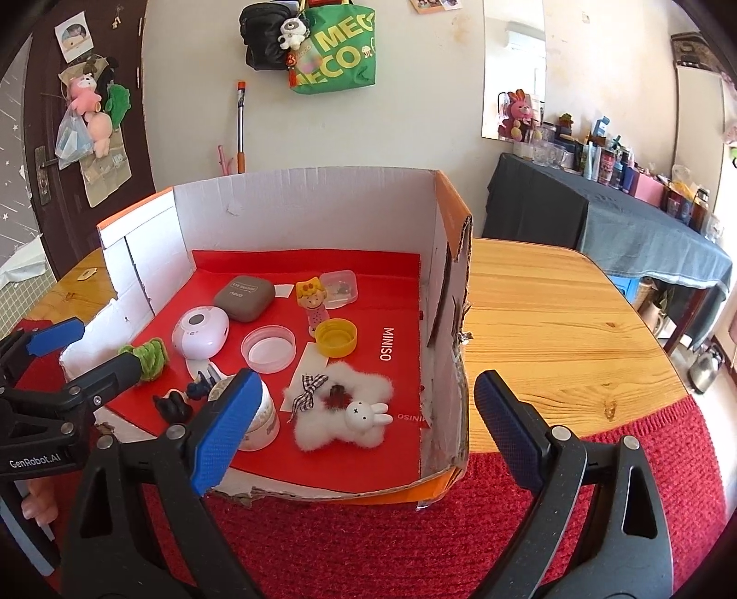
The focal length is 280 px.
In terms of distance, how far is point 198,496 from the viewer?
4.4cm

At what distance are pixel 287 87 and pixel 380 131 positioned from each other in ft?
1.49

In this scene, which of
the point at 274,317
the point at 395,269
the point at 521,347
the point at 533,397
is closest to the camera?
the point at 533,397

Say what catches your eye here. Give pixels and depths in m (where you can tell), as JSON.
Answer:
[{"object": "doll", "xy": [312, 300], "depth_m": 0.194}, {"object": "fluffy clip", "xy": [340, 415], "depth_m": 0.135}, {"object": "small clear tub", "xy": [339, 286]}]

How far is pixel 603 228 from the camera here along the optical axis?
50.4 centimetres

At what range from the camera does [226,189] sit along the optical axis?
245 millimetres

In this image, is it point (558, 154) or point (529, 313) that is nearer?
point (529, 313)

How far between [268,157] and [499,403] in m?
1.33

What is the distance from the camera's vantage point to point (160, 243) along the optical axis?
237mm

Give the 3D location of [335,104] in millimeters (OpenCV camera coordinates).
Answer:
(-126, -785, 984)

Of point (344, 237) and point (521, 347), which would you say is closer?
point (521, 347)

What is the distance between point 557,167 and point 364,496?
125.8 cm

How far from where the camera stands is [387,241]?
0.830 feet

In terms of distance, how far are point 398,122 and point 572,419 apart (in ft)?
3.85

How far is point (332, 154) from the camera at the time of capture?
1118mm

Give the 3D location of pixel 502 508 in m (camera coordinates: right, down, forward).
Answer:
(0.071, 0.111, 0.104)

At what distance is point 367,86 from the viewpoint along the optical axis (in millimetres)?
931

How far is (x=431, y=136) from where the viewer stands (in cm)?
103.0
